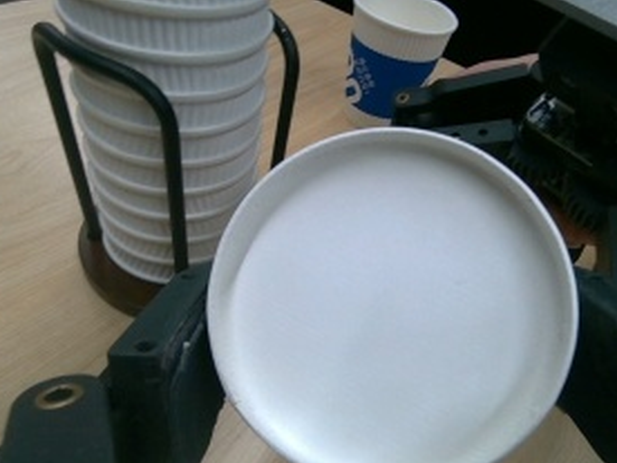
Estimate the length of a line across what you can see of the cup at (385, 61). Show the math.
Real size ≈ 6.5 cm
Opposite edges: (350, 58), (434, 66)
Size in the image = √((434 − 350)² + (66 − 58)²) = 84 px
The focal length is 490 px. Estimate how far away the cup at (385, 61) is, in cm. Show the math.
Depth = focal length × real size ÷ size in the image = 490 × 6.5 ÷ 84 = 37.9 cm
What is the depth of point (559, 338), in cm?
7.4
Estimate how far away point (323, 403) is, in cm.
7.7
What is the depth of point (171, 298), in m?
0.08
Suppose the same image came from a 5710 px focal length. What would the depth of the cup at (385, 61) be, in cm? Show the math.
Depth = focal length × real size ÷ size in the image = 5710 × 6.5 ÷ 84 = 441.8 cm
